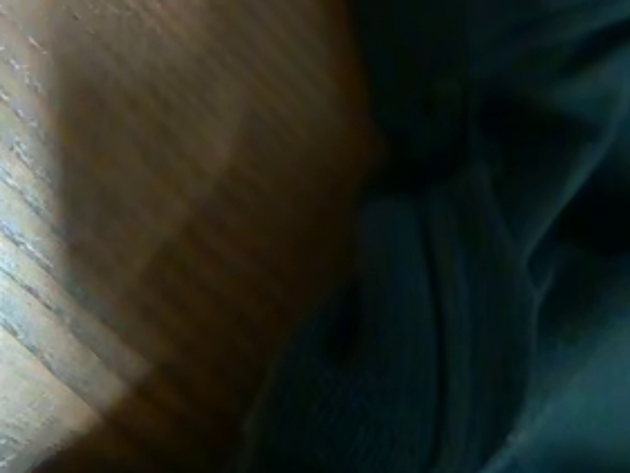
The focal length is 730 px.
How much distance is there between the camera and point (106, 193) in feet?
0.52

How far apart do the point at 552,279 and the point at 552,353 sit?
18 mm

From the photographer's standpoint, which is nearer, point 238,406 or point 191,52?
point 191,52

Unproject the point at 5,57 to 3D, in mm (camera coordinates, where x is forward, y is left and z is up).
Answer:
(145, 64, 37)

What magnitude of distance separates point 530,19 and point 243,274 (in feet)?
0.29

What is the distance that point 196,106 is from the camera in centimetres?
16.2

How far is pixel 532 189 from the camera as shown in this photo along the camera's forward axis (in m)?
0.17

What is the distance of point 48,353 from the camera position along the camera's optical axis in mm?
160

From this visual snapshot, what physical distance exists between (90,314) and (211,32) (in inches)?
2.72

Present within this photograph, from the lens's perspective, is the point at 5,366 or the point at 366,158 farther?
the point at 366,158

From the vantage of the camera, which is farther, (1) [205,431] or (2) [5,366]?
(1) [205,431]

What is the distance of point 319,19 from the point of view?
16.9cm

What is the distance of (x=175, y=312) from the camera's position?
17.0 cm

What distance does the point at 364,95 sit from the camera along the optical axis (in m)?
0.18

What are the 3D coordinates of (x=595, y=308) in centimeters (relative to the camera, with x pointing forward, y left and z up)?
(18.2, -6.7, -1.7)

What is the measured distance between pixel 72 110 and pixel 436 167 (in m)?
0.08

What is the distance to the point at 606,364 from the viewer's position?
0.19 meters

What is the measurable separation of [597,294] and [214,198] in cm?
9.5

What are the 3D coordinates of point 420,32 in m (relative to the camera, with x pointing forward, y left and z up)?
(0.171, -0.023, 0.046)

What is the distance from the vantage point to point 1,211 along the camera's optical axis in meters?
0.15
